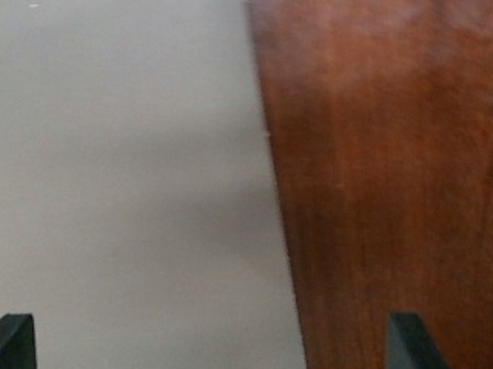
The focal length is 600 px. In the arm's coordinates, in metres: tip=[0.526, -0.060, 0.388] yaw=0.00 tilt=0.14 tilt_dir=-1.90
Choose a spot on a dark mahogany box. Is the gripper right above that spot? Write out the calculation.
Dark mahogany box: pixel (490, 142)
Where the gripper would land: (256, 72)
Gap right in the picture ≈ 0.142 m
Gap up in the picture ≈ -0.005 m
Picture right, in the arm's axes = (cos(yaw), sin(yaw)) = (cos(0.00), sin(0.00)) = (1.000, 0.000)
Picture up, in the arm's axes = (-sin(yaw), cos(yaw)) = (0.000, 1.000)
Move = gap right × picture right + gap up × picture up = 0.142 × (1.000, 0.000) + (-0.005) × (0.000, 1.000) = (0.142, -0.005) m
Target = tip + move = (0.526, -0.060) + (0.142, -0.005) = (0.668, -0.065) m
Distance to move = √(0.142² + (-0.005)²) = 0.142 m
Lined up (within 0.02 m)? 0.142 ≥ 0.02, so no
